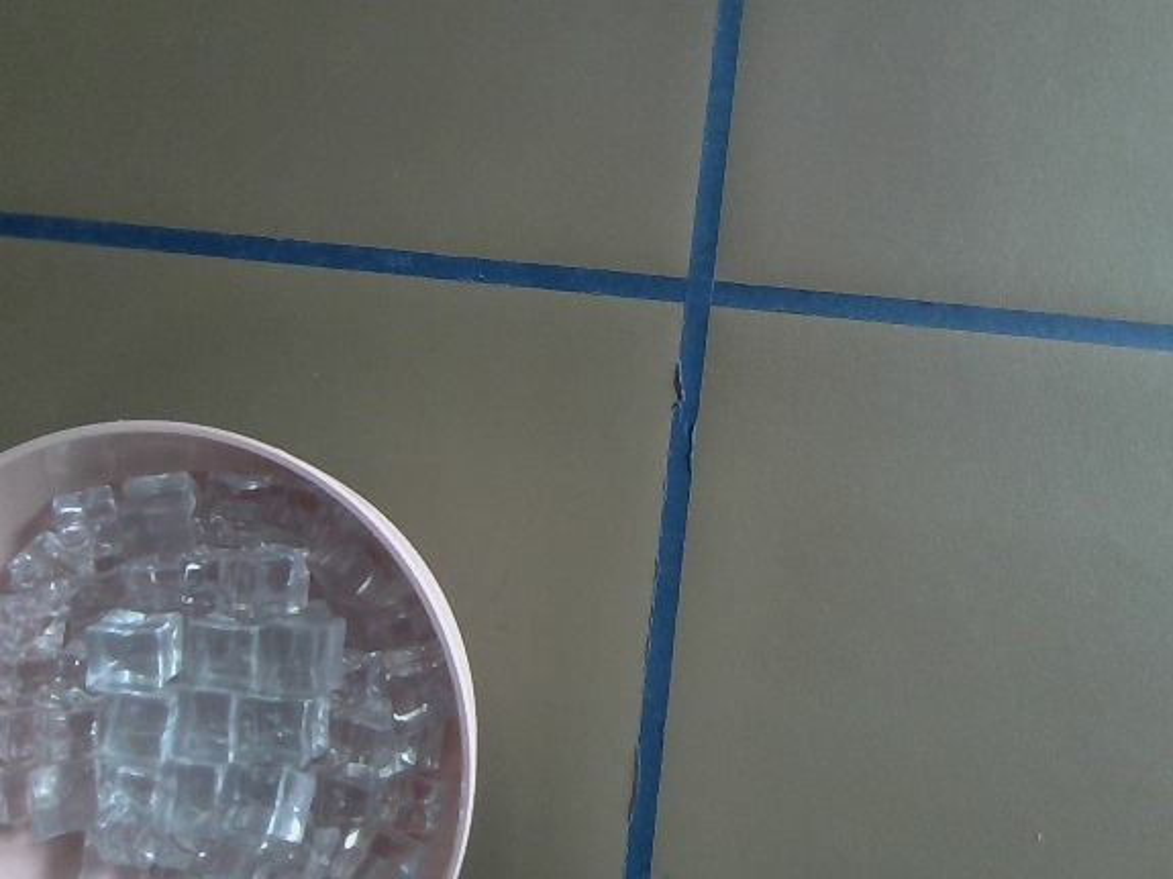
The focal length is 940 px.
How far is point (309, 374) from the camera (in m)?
0.381
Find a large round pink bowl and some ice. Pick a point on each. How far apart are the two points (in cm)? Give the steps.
Large round pink bowl: pixel (74, 459), depth ≈ 30.2 cm
Ice: pixel (133, 649), depth ≈ 31.5 cm
Offset across the image ≈ 6.6 cm
Depth offset = 31.5 - 30.2 = 1.3 cm
Total distance = √(offset across the image² + depth offset²) = √(6.6² + 1.3²) = 6.7 cm
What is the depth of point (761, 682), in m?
0.370
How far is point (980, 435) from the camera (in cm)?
37.2
